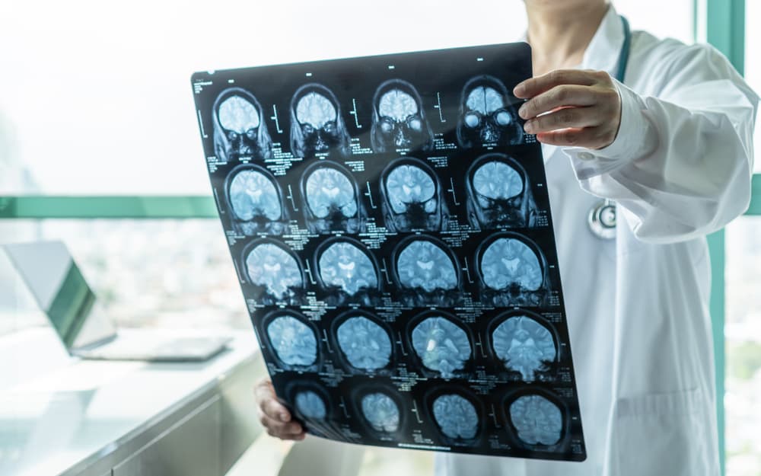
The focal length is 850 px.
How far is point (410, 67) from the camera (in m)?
0.786
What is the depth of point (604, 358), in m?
1.042
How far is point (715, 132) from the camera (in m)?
0.836
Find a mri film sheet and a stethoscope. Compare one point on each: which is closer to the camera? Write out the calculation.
Mri film sheet: at (399, 247), depth ~ 86.5 cm
Stethoscope: at (608, 206), depth ~ 102.4 cm
Compare the depths: 86.5 < 102.4
Closer: mri film sheet
